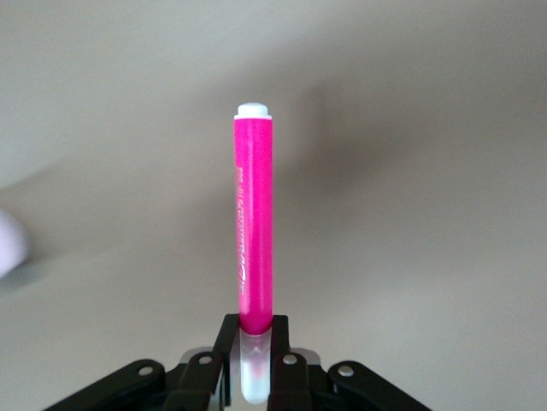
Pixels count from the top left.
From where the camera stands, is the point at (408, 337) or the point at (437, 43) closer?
the point at (437, 43)
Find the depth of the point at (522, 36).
0.223 meters
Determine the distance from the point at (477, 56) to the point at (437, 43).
0.031 meters
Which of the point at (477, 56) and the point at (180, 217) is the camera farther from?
the point at (180, 217)
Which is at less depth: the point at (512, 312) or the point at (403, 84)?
the point at (403, 84)
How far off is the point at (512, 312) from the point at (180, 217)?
0.358 meters
